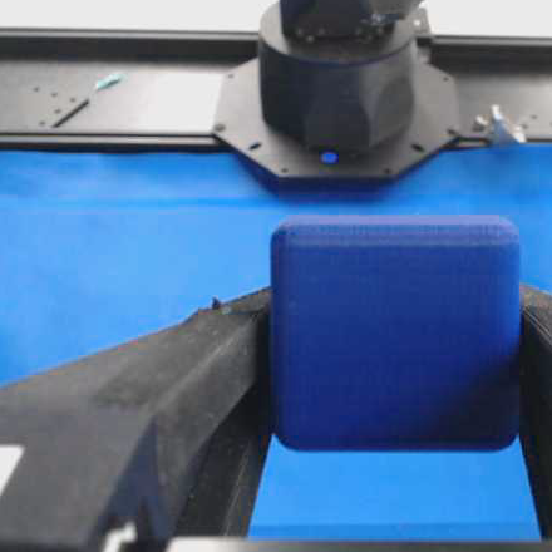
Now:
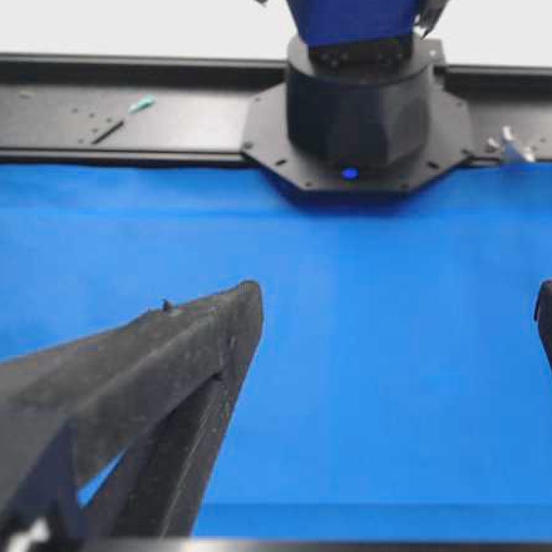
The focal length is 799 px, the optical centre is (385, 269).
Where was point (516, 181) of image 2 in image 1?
[505, 162]
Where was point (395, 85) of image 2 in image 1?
[376, 63]
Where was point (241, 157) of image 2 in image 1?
[213, 140]
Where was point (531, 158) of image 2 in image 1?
[521, 138]
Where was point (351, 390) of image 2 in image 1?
hidden
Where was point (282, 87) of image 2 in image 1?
[256, 63]
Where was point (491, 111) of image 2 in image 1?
[479, 85]
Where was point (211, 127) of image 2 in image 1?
[182, 106]
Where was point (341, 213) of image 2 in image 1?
[320, 201]
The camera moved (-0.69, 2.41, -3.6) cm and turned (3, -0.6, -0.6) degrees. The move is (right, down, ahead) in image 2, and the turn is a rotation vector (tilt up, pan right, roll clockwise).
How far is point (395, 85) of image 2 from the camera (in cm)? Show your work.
In image 1: (376, 63)
Lens distortion: small
Without the rotation = (376, 63) rotated by (-3, 0.6, 0.6) degrees = (386, 107)
Disparity in y = 107 - 85 = 22 px
Pixels from centre = 107 - 269 = -162 px
Depth = (focal length * move down - pixels from centre * move ahead) / disparity = (799 * 2.41 - (-162) * (-3.6)) / 22 = (1925.59 - 583.2) / 22 = 1342.39 / 22 = 61.0 cm
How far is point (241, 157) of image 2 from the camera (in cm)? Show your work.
In image 1: (213, 140)
Lens distortion: small
Without the rotation = (213, 140) rotated by (-3, 0.6, 0.6) degrees = (224, 181)
Disparity in y = 181 - 157 = 24 px
Pixels from centre = 181 - 269 = -88 px
Depth = (focal length * move down - pixels from centre * move ahead) / disparity = (799 * 2.41 - (-88) * (-3.6)) / 24 = (1925.59 - 316.8) / 24 = 1608.79 / 24 = 67.0 cm
